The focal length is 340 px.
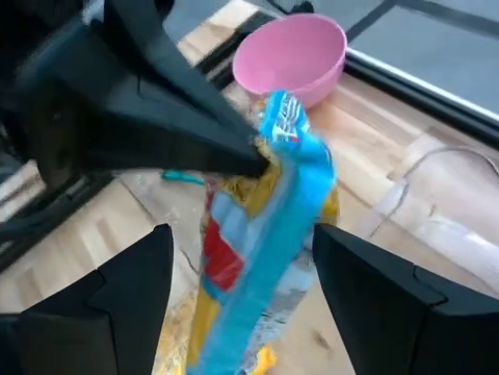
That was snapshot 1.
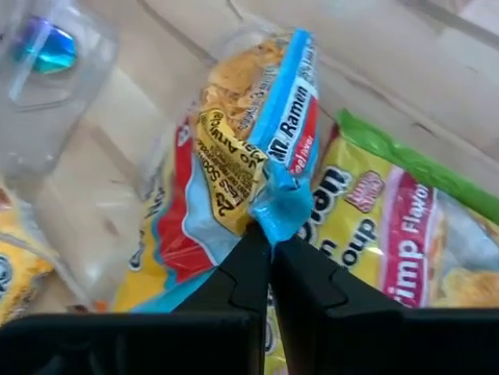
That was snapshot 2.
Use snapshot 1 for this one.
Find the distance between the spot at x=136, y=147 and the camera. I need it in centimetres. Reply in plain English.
Estimated at 11.2 centimeters.
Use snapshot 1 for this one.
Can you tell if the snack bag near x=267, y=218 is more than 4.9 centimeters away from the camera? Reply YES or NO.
YES
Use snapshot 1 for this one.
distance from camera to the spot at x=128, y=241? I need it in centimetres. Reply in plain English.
About 45.9 centimeters.
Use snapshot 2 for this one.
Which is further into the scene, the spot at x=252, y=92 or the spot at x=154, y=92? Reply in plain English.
The spot at x=154, y=92, I'd say.
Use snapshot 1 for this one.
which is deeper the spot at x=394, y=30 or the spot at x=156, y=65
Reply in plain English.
The spot at x=394, y=30 is the more distant one.
